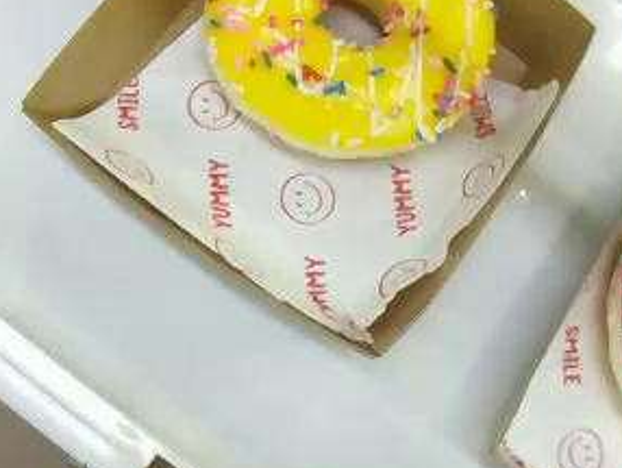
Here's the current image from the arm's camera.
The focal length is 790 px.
Question: Point to a yellow donut.
Answer: 351,22

Question: How far off is point 151,429 from whoever took this picture (m)? A rough figure will do.
Answer: It's roughly 0.23 m from the lens.

Question: Tell me the distance between the camera and point 190,255. (in m) A rough figure will do.
Answer: The depth is 0.24 m.

